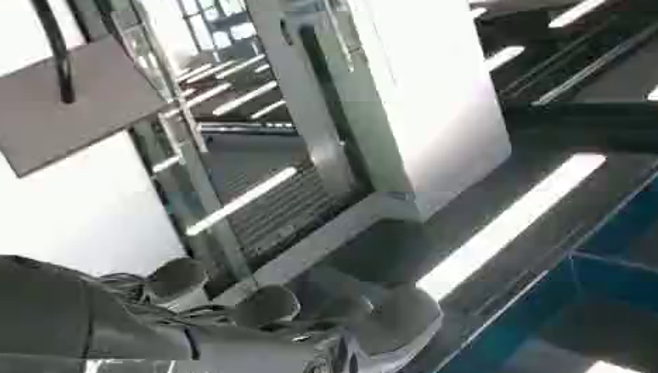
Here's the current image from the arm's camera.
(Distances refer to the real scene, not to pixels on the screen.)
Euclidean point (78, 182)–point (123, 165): 0.26 metres.
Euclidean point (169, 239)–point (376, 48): 1.61 metres.
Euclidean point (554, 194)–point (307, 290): 1.44 metres.
